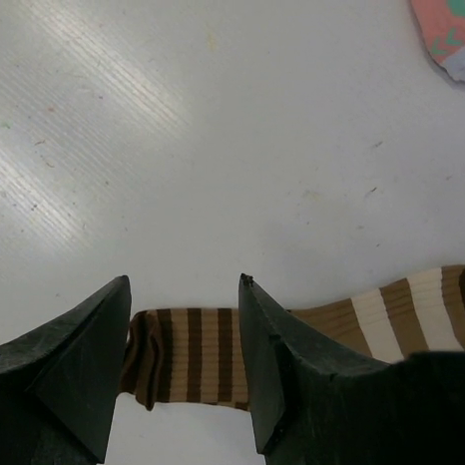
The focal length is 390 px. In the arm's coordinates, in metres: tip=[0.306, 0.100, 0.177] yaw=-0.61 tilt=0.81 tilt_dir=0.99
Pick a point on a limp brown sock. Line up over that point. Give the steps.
Limp brown sock: at (368, 314)
Spot straight below the gripper: (198, 246)
Gap right in the picture ≈ 0.136 m
Gap up in the picture ≈ -0.054 m
Picture right, in the arm's axes = (cos(yaw), sin(yaw)) = (cos(-0.61), sin(-0.61)) = (0.820, -0.573)
Picture up, in the arm's axes = (-sin(yaw), cos(yaw)) = (0.573, 0.820)
Move = gap right × picture right + gap up × picture up = 0.136 × (0.820, -0.573) + (-0.054) × (0.573, 0.820) = (0.081, -0.122) m
Target = tip + move = (0.306, 0.100) + (0.081, -0.122) = (0.387, -0.022) m
Length of the move = √(0.081² + (-0.122)²) = 0.146 m
Lined up before moving (within 0.02 m)? 0.146 ≥ 0.02, so no
